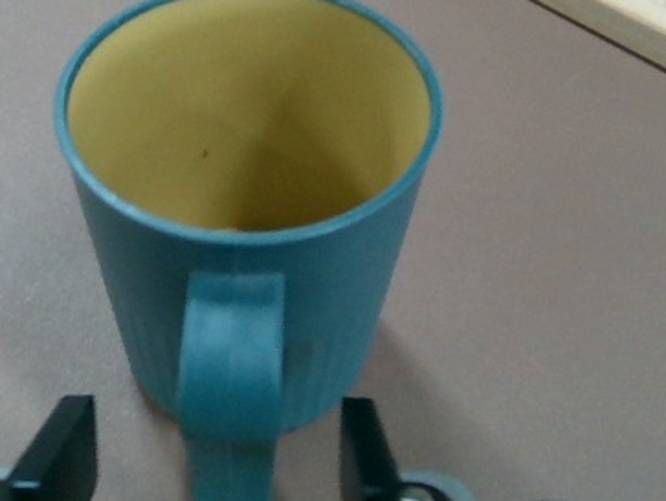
Input: How far away from the viewer does the cup located at <246, 184> sit?
Output: Along the camera's viewing axis, the cup located at <246, 184> is 218 mm out.
